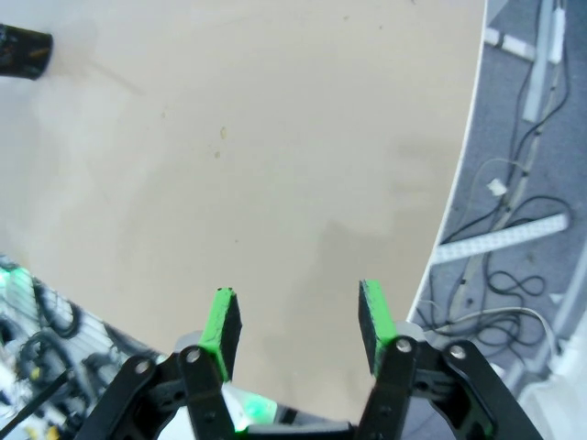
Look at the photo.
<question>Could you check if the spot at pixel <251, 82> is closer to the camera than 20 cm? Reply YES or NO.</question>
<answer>NO</answer>
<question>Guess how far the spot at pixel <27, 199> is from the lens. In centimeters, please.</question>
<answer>41.8 cm</answer>
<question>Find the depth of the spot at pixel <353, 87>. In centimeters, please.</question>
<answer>28.1 cm</answer>
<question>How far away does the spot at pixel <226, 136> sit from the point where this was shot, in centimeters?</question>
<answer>31.8 cm</answer>
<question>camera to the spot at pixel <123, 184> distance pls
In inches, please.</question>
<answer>14.2 in</answer>
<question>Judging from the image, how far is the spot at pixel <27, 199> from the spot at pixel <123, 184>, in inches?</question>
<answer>9.5 in</answer>
